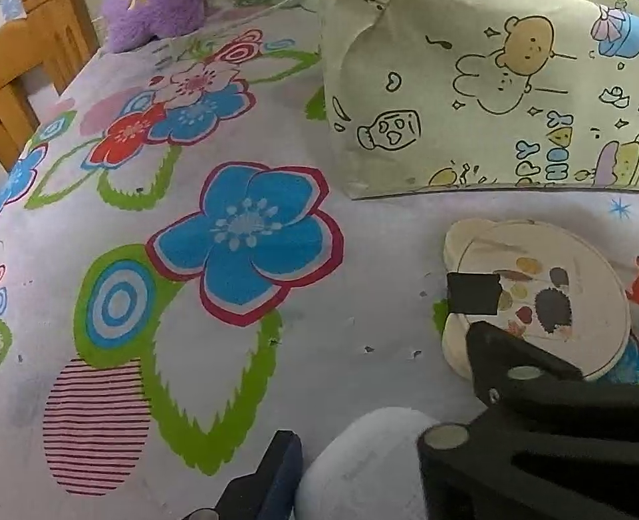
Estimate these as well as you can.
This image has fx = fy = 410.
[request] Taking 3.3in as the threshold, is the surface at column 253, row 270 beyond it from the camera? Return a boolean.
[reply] True
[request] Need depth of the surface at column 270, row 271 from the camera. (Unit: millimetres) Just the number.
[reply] 163
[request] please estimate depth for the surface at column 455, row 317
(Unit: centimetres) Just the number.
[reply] 13.2
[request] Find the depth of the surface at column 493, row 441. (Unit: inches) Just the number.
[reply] 2.1
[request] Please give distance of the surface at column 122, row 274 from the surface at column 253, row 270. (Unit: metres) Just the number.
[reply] 0.065
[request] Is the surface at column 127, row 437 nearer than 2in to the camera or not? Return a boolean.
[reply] False
